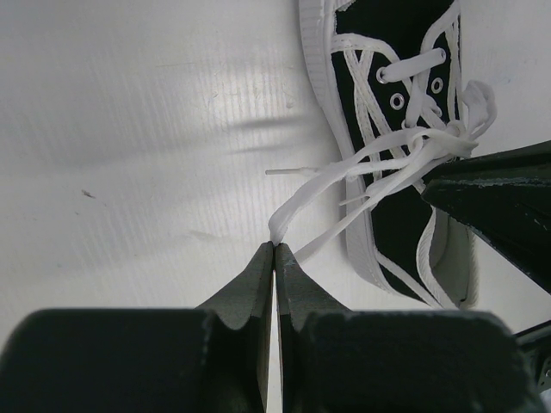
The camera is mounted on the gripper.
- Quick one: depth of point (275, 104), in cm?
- About 21.4 cm from the camera.
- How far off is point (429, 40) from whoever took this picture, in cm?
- I'd say 18.3 cm.
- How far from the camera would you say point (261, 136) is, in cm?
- 21.9 cm from the camera.
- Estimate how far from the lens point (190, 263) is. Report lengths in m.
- It's roughly 0.236 m from the lens.
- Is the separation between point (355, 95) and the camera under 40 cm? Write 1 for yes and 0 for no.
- 1
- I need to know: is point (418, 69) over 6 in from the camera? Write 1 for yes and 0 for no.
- 1
